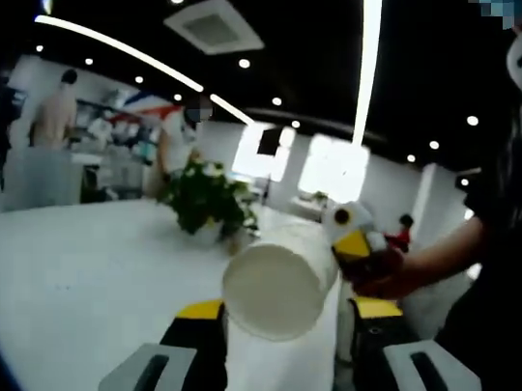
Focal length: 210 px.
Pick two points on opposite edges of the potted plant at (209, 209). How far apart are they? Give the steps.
True size ~ 27.0 cm
Edge pixels: (187, 232), (238, 181)
Size in pixels = sqrt((238 - 187)**2 + (232 - 181)**2) = 72 px
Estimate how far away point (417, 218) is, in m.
4.252
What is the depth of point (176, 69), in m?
2.698
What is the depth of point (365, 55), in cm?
148.9
